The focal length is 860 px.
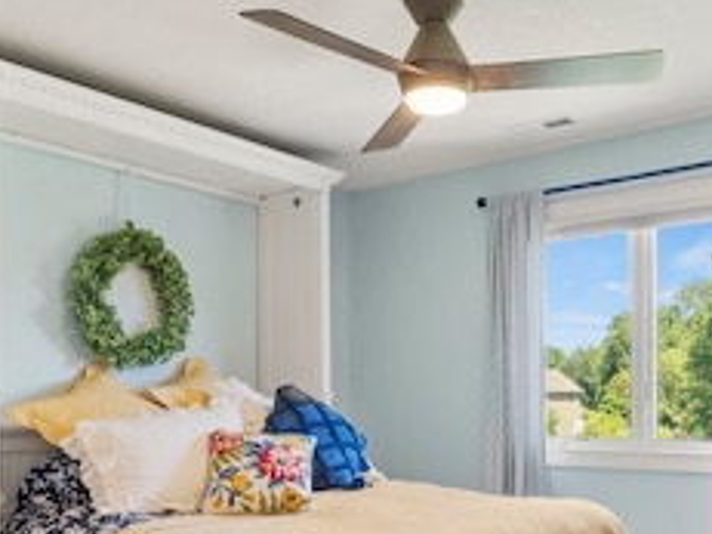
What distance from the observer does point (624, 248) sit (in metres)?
4.22

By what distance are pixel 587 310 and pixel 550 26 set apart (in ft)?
5.51

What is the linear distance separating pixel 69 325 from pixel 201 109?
1.12 metres

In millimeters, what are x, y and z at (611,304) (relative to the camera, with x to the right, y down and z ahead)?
(1301, 200, 4236)

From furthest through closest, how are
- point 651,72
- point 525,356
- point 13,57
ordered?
point 525,356 > point 13,57 > point 651,72

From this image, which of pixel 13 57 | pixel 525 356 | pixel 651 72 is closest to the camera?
pixel 651 72

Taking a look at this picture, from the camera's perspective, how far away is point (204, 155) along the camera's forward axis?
3993mm

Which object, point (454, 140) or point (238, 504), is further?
point (454, 140)

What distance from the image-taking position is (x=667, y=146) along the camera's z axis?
404 cm

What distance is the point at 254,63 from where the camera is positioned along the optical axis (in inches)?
138

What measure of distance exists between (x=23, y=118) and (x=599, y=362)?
2.78 meters

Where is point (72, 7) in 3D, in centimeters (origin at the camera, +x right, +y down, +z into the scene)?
(-91, -82, 311)

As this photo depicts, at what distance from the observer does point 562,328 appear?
14.4 feet

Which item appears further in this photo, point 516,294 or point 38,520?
point 516,294

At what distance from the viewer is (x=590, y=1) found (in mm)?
2923

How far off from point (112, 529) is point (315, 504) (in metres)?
0.74

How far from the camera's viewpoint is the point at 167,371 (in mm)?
4171

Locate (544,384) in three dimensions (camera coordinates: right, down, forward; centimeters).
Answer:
(97, 61, 426)

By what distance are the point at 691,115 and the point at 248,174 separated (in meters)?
2.09

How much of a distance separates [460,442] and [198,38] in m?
2.45

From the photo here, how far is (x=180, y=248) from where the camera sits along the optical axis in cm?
435

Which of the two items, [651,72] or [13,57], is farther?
[13,57]

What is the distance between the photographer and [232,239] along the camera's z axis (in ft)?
15.1
